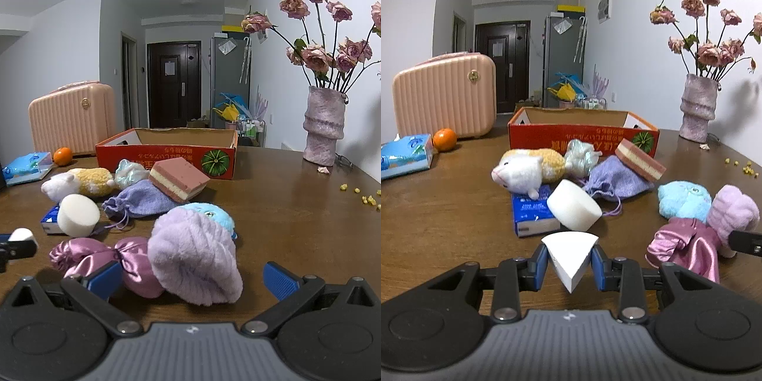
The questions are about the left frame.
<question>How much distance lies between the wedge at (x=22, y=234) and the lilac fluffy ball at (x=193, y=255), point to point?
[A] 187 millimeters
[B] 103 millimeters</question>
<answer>[A] 187 millimeters</answer>
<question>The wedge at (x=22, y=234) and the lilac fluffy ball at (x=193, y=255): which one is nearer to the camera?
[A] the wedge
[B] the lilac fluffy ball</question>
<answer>[B] the lilac fluffy ball</answer>
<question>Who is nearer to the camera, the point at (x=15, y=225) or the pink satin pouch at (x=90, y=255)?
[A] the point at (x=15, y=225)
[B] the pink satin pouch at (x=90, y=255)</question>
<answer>[B] the pink satin pouch at (x=90, y=255)</answer>
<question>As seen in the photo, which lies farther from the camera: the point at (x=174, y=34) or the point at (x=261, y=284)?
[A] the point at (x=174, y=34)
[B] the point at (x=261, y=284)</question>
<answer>[A] the point at (x=174, y=34)</answer>
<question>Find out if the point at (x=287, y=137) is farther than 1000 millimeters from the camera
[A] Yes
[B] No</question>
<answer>[A] Yes</answer>
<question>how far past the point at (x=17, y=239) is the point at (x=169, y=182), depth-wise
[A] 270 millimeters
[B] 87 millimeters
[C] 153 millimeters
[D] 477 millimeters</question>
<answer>[C] 153 millimeters</answer>
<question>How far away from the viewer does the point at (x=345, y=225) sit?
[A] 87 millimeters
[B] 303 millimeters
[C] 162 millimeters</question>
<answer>[B] 303 millimeters</answer>
